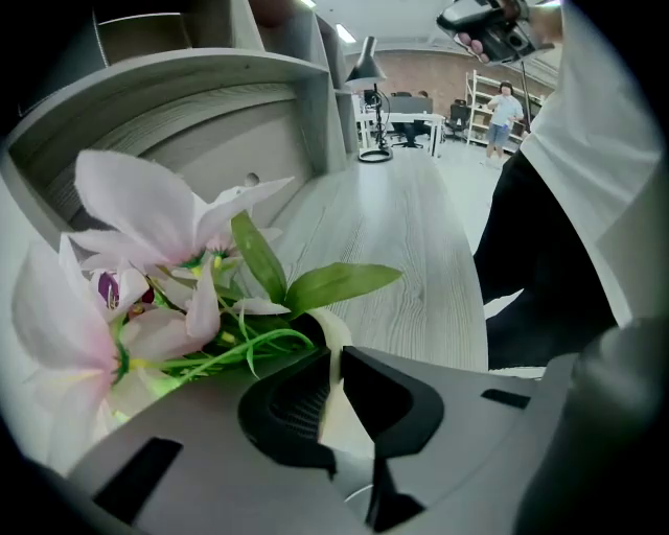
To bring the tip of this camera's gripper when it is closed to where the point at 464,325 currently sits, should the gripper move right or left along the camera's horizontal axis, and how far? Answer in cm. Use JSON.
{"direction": "right", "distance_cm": 17.2}

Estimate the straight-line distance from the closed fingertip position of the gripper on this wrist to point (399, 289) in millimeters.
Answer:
154

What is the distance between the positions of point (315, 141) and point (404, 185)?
1.149ft

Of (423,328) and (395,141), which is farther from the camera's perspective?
(395,141)

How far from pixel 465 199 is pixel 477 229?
0.539 meters

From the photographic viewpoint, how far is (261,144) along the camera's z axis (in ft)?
1.050

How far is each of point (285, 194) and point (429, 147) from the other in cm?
315.7

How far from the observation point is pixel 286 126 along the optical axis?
1.245 ft

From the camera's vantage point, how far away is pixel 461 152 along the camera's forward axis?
91.15 inches

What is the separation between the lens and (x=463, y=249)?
0.808ft

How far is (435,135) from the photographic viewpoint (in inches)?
74.22

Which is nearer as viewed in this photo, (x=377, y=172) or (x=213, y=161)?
(x=213, y=161)

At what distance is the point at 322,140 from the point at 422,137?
3.578m

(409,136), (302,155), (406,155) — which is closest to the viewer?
(302,155)

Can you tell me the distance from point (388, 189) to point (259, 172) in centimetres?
34.6

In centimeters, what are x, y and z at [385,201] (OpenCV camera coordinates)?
(12.7, -17.1, 37.3)

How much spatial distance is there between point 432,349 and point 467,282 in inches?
4.96

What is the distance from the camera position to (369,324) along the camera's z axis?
211 mm

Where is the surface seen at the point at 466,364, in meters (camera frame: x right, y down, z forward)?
(0.168, 0.123, 0.148)

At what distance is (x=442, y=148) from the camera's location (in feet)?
8.013

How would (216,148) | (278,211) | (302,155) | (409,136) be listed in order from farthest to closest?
1. (409,136)
2. (302,155)
3. (278,211)
4. (216,148)

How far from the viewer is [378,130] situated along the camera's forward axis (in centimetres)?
55.7

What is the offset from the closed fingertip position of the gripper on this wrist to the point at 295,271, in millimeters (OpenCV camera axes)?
(-84, -48, 184)

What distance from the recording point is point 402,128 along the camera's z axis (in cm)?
216.4

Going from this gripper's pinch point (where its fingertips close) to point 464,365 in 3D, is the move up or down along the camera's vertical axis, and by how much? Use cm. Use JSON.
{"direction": "down", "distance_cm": 7.0}

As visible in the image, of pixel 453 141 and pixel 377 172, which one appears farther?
pixel 453 141

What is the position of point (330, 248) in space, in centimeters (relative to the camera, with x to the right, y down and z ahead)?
(-0.9, -4.0, 31.2)
